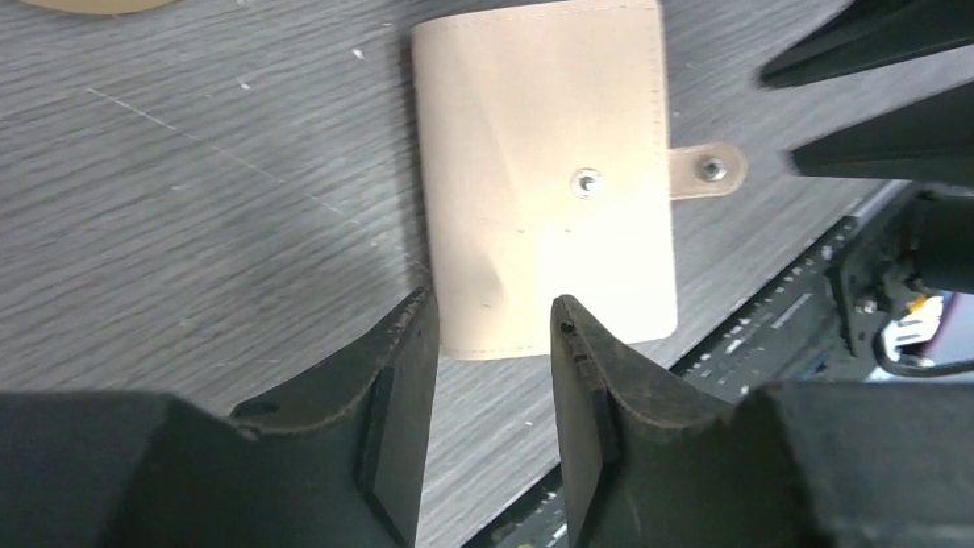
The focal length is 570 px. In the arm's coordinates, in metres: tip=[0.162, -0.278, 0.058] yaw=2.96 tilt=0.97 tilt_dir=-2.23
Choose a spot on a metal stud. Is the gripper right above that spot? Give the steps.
Metal stud: at (586, 183)
Spot straight below the gripper: (414, 282)
Offset right in the picture ≈ 0.036 m
Offset up in the picture ≈ 0.032 m
Picture right, in the arm's axes = (cos(yaw), sin(yaw)) = (cos(2.96), sin(2.96)) = (-0.984, 0.181)
Picture up, in the arm's axes = (-sin(yaw), cos(yaw)) = (-0.181, -0.984)
Move = offset right × picture right + offset up × picture up = 0.036 × (-0.984, 0.181) + 0.032 × (-0.181, -0.984) = (-0.041, -0.025) m
Target = tip + move = (0.162, -0.278) + (-0.041, -0.025) = (0.121, -0.303) m
Length of the move = √((-0.041)² + (-0.025)²) = 0.048 m
Lined up (within 0.02 m)? 0.048 ≥ 0.02, so no
